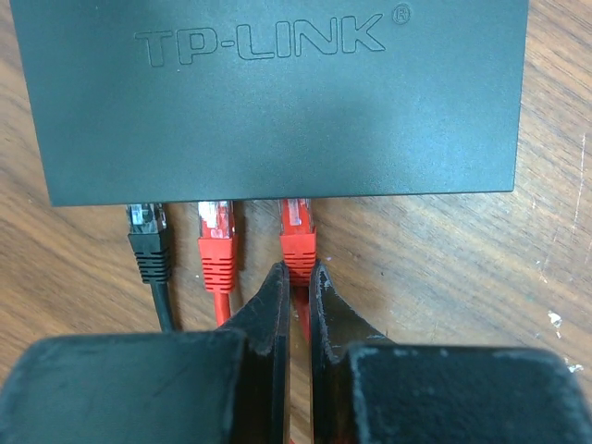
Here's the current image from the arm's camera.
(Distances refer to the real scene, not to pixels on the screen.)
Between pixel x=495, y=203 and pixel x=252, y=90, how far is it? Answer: 0.099 m
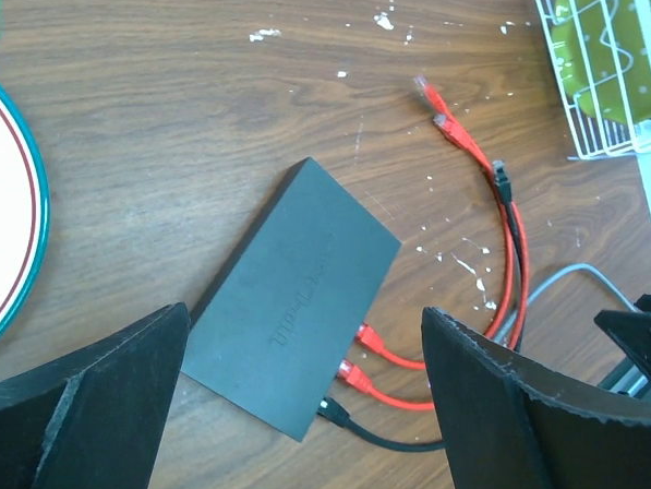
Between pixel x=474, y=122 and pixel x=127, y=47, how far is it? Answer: 0.324 m
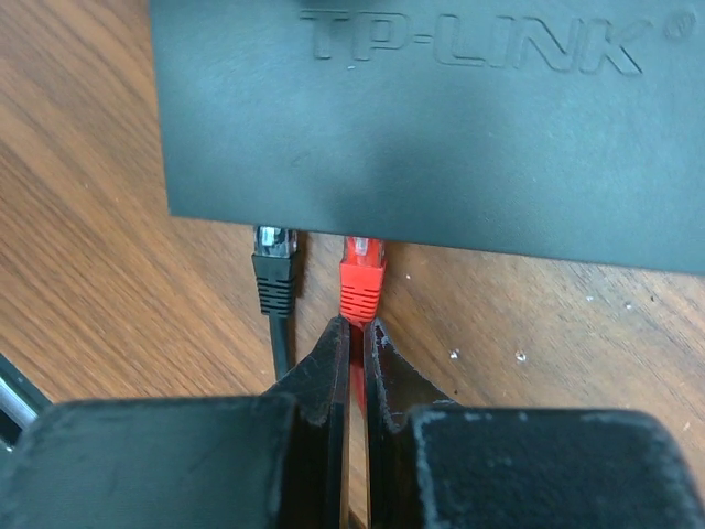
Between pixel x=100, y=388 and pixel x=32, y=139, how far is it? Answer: 0.103 m
